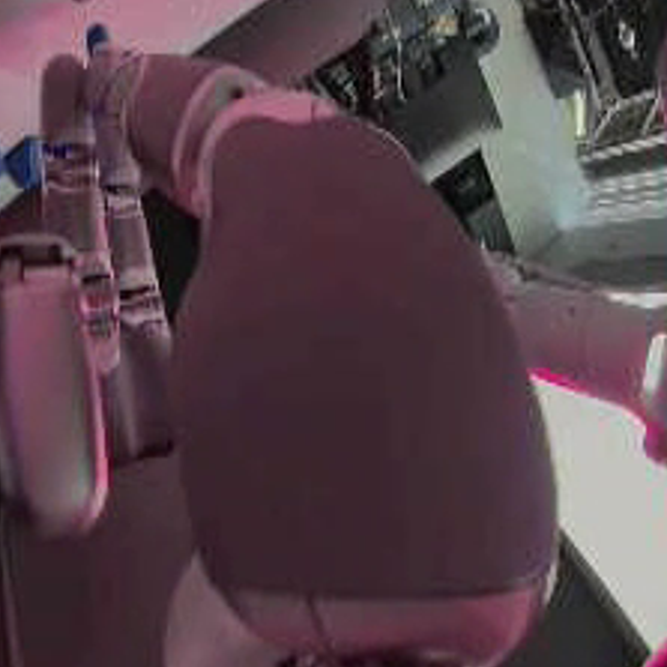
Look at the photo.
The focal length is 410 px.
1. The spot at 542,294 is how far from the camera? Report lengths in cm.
49.2
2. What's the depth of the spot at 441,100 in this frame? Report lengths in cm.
146.7
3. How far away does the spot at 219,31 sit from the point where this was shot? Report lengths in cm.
21.2
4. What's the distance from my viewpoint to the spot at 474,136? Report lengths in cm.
147.3
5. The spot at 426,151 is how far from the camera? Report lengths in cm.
149.5
